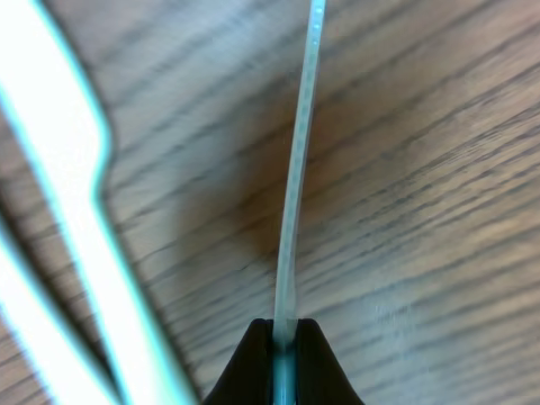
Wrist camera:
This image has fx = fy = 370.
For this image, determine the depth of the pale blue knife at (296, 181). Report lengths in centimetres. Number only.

10.5

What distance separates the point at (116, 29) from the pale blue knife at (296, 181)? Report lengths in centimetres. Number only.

6.2

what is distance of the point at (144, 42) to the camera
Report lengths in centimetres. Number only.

9.6

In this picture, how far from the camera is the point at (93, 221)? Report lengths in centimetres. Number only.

10.8

